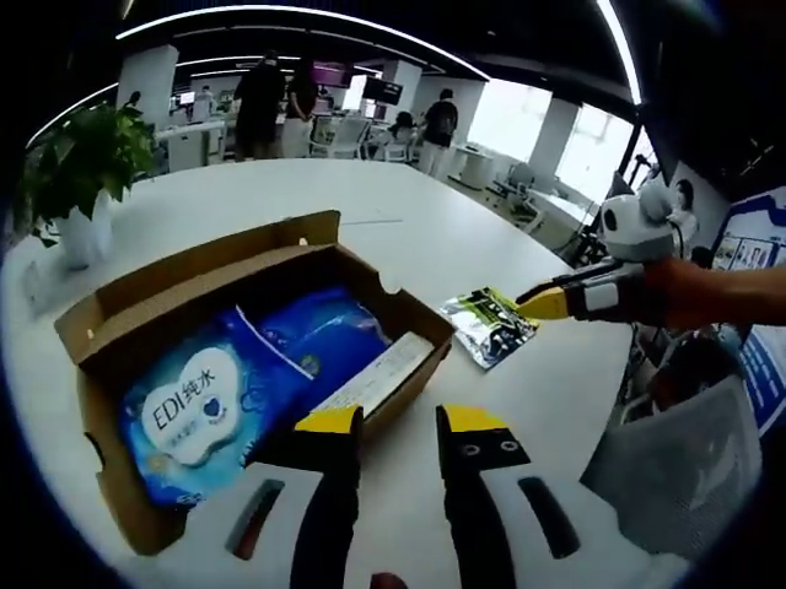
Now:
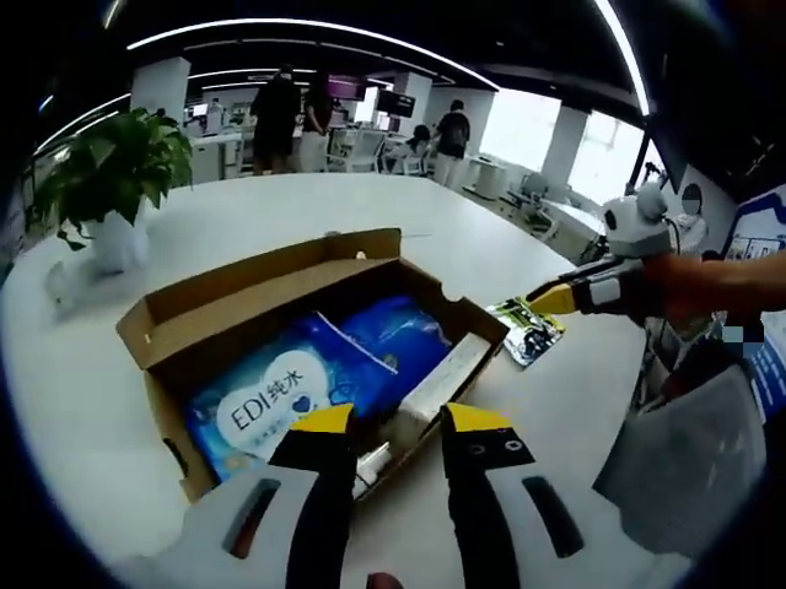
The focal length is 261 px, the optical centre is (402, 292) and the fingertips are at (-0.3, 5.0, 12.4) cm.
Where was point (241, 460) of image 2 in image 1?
[162, 460]
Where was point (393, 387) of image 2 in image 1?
[308, 394]
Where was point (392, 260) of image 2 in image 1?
[327, 247]
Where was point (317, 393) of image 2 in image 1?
[227, 397]
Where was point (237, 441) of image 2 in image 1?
[157, 440]
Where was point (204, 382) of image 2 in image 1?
[134, 377]
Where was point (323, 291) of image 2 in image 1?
[243, 281]
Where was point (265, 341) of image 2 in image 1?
[186, 336]
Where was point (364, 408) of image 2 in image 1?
[273, 416]
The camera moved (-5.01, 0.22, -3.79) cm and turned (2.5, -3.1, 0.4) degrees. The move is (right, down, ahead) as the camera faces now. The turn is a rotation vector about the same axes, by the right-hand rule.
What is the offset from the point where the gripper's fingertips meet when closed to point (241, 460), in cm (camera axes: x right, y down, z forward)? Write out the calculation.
Match in image 1: (162, 460)
Lens distortion: too large to triangulate
Depth by eye: about 13.7 cm
Right of the camera: about -12.1 cm
Down from the camera: about 12.7 cm
Offset = (right, down, depth) - fingertips = (-12.1, 12.7, 13.7) - (-0.3, 5.0, 12.4) = (-11.8, 7.7, 1.3) cm
Is that point where the fingertips would close? no
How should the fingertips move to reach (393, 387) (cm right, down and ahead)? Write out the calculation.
Match in image 1: (308, 394)
Lens distortion: too large to triangulate
Depth by eye: about 20.5 cm
Right of the camera: about -0.7 cm
Down from the camera: about 7.8 cm
Offset = (right, down, depth) - fingertips = (-0.7, 7.8, 20.5) - (-0.3, 5.0, 12.4) = (-0.4, 2.8, 8.1) cm
Is that point where the fingertips would close? no
